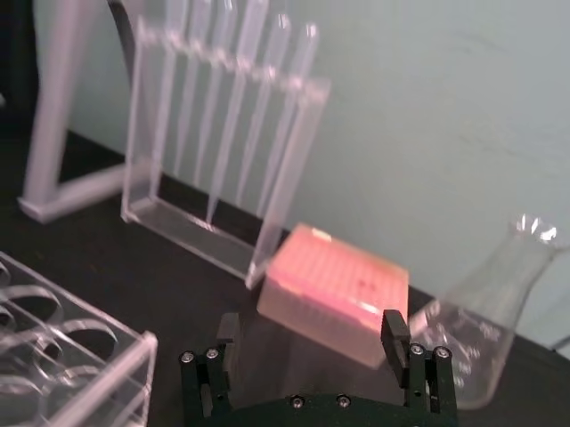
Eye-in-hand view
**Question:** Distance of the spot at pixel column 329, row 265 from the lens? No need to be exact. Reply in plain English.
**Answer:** 304 mm from the camera.

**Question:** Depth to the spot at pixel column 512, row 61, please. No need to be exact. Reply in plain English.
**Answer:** 536 mm from the camera.

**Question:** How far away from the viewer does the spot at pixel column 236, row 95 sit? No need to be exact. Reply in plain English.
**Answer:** It's 283 mm away.

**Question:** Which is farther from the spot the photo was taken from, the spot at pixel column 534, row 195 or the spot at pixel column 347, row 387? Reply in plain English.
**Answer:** The spot at pixel column 534, row 195, by depth.

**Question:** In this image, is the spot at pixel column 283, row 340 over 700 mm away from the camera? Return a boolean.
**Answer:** false

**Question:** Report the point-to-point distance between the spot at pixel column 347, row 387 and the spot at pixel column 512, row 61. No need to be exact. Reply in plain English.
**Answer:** Roughly 548 mm.

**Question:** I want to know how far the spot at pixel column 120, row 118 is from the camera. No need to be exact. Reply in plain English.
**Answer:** Close to 826 mm.

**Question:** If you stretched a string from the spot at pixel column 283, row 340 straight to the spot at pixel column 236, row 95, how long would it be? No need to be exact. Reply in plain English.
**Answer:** ~204 mm

